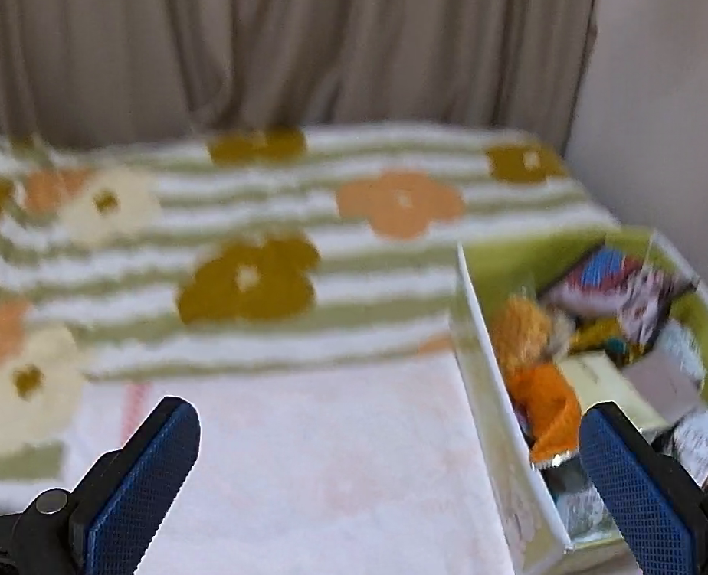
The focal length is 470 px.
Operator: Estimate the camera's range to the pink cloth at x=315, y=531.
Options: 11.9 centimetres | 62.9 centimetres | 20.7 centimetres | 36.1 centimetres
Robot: 36.1 centimetres
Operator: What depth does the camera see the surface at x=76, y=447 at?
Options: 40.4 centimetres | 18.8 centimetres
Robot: 40.4 centimetres
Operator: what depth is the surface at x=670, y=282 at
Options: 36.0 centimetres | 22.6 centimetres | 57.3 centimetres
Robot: 36.0 centimetres
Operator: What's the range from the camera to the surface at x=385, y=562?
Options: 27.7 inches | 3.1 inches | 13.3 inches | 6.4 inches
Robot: 13.3 inches
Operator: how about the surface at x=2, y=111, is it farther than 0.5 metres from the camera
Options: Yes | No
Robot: Yes
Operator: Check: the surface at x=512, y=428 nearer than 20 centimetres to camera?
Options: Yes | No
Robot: No
